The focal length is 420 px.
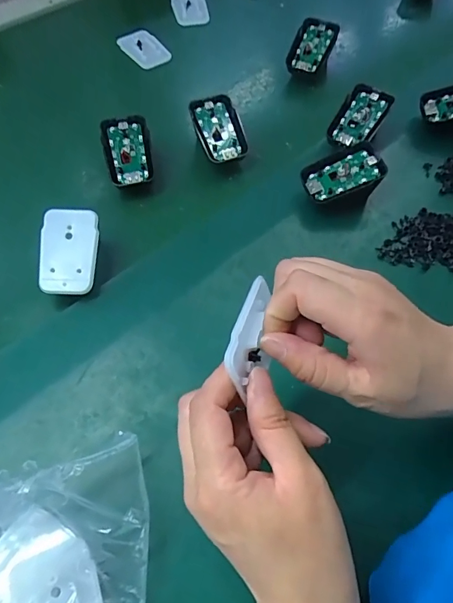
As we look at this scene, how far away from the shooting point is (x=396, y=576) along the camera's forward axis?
0.222 m

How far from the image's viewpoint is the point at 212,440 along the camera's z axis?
18.8cm

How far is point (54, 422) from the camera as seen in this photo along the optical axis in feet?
0.977

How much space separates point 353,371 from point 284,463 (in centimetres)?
5.8

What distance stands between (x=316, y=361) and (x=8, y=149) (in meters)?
0.703

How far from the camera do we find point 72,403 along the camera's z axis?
0.306 m

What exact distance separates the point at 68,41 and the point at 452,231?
573 millimetres

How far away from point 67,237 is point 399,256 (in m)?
0.282

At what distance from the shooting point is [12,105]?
66.2 cm

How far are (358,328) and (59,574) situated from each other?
0.219m

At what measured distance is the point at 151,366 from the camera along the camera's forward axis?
0.323 m

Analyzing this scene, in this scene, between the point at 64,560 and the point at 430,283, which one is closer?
the point at 64,560

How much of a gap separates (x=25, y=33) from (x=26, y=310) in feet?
1.546

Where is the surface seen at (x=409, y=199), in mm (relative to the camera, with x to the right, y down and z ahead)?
(173, -97, 401)

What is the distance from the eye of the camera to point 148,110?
2.270 ft

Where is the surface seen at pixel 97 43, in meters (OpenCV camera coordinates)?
(-0.184, -0.369, 0.607)

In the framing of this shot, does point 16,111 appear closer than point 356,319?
No

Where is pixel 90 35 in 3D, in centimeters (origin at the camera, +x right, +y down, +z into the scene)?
(-19.2, -37.5, 59.8)

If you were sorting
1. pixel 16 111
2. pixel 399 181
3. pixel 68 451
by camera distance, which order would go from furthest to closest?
1. pixel 16 111
2. pixel 399 181
3. pixel 68 451

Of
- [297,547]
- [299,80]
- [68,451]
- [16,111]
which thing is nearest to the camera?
[297,547]

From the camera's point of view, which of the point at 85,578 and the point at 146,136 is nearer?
the point at 85,578

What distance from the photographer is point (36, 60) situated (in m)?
0.623

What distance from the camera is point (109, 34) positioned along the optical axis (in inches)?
23.43
